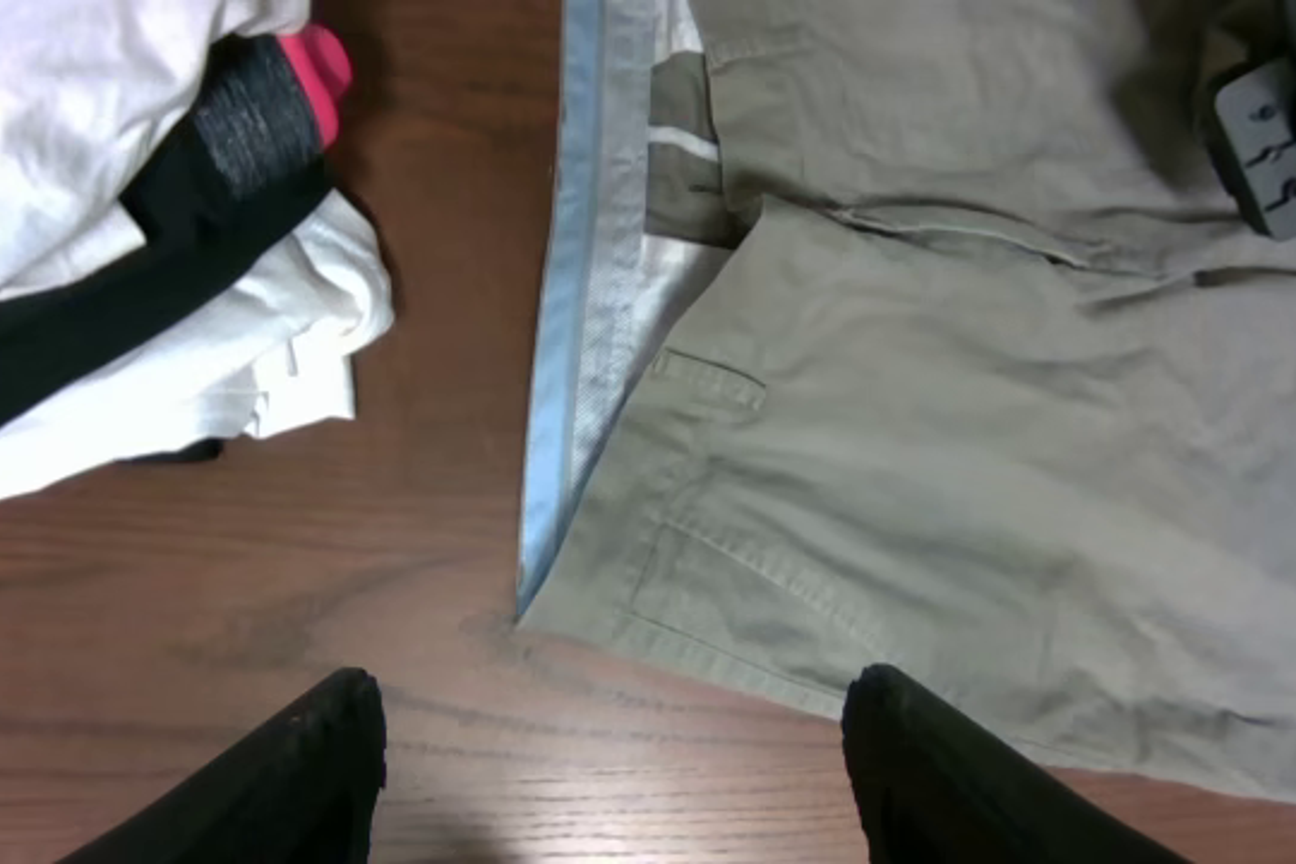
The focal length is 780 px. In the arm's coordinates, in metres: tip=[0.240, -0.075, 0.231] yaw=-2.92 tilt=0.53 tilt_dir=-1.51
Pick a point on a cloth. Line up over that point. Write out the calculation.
Cloth: pixel (241, 373)
Spot straight below the gripper: (562, 547)
Error right in the image ~ -0.122 m
Error up in the image ~ 0.067 m
Image right, in the arm's axes = (cos(yaw), sin(yaw)) = (cos(-2.92), sin(-2.92)) = (-0.976, -0.220)
Image up, in the arm's axes = (-sin(yaw), cos(yaw)) = (0.220, -0.976)
Move = error right * image right + error up * image up = -0.122 * (-0.976, -0.220) + 0.067 * (0.220, -0.976) = (0.134, -0.039) m
New position = tip + move = (0.240, -0.075) + (0.134, -0.039) = (0.374, -0.114) m
Length of the move = sqrt(0.134**2 + (-0.039)**2) = 0.140 m
Lined up before the move (within 0.02 m)? 0.140 >= 0.02, so no
